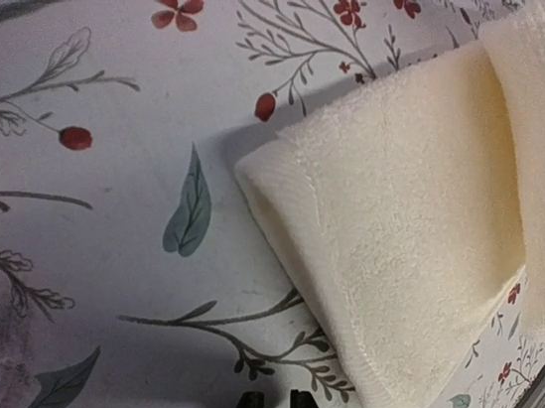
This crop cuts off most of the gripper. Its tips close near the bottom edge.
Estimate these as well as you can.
[INFO] EE-frame delta to the cream-white towel at <388, 208> (centimetres): right by 3.4, up by 5.1, forward by 3.1
